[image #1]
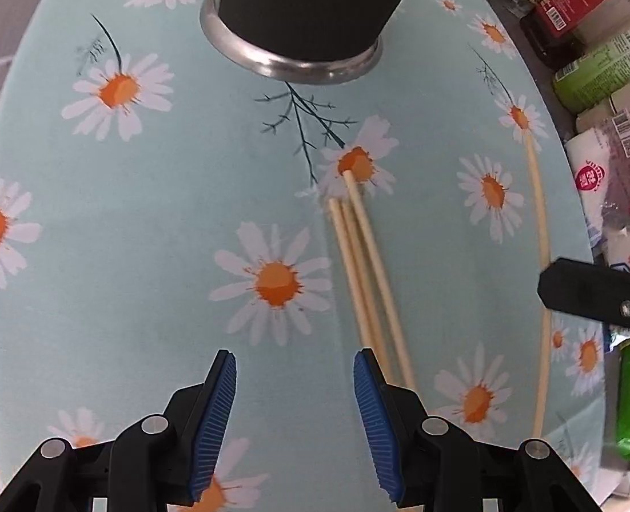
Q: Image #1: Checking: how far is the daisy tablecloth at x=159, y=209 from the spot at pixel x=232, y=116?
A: 6.1 centimeters
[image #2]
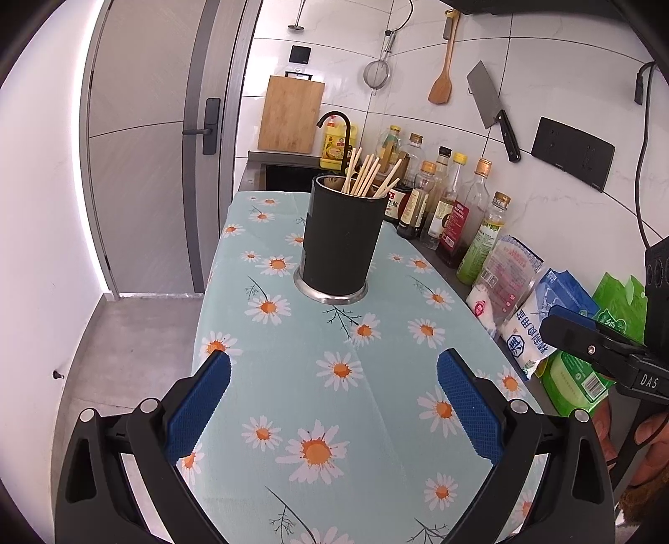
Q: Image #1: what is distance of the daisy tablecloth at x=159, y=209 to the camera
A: 14.7 centimeters
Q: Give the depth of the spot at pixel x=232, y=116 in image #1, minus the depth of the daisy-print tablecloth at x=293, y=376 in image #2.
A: -9.9 centimeters
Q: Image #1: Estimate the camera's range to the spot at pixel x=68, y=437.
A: 11.3 centimeters
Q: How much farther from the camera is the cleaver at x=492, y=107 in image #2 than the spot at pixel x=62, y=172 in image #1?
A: 27.1 centimeters
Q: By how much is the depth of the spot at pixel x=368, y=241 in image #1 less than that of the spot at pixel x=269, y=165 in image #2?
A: 86.7 centimeters
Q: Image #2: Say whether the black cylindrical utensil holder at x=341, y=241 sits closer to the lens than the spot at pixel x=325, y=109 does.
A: Yes
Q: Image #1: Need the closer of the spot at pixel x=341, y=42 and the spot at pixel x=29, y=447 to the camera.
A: The spot at pixel x=29, y=447
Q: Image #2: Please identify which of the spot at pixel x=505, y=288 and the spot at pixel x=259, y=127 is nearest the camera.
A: The spot at pixel x=505, y=288
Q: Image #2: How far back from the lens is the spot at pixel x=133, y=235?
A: 111.6 centimeters
